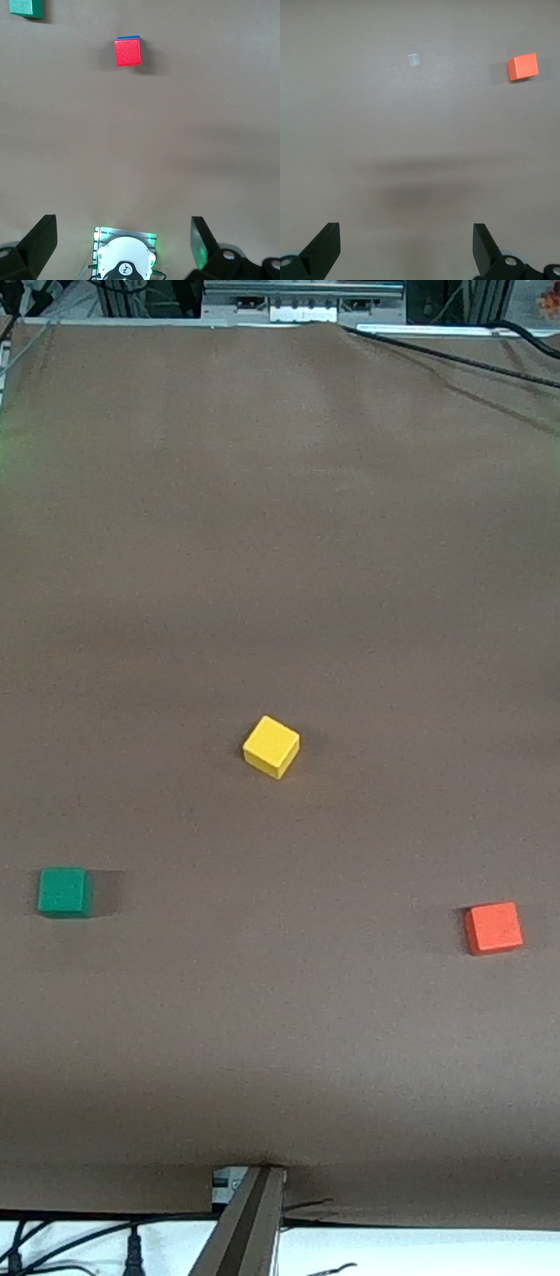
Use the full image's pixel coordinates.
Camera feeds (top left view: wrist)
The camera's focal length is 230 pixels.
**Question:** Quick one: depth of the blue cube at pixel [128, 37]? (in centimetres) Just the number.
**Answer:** 48.4

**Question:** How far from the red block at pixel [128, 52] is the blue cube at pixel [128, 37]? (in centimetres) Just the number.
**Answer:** 4.8

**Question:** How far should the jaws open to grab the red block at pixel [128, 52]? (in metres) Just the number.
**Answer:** 0.050

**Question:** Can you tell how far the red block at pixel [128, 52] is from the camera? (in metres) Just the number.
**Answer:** 0.459

